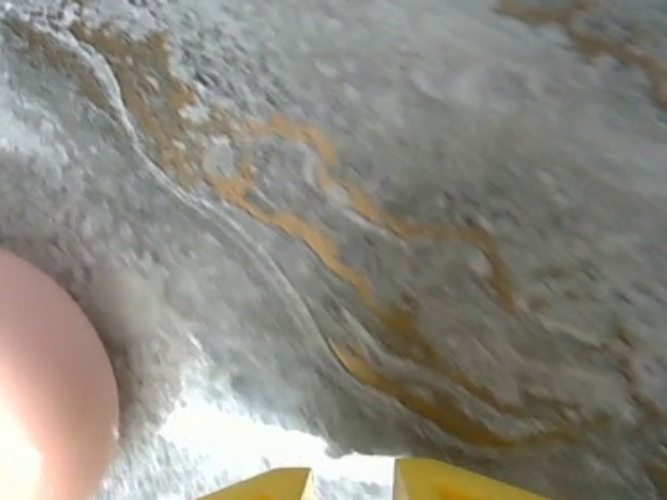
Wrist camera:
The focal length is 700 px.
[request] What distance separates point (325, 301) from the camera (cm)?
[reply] ~9.7 centimetres.
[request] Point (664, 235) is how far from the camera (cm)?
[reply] ~8.1 centimetres.
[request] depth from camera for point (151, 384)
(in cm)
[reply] ~11.1 centimetres.
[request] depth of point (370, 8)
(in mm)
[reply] ~84 millimetres.
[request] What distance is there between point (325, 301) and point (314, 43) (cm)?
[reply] ~3.5 centimetres.
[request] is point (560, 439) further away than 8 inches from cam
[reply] No.
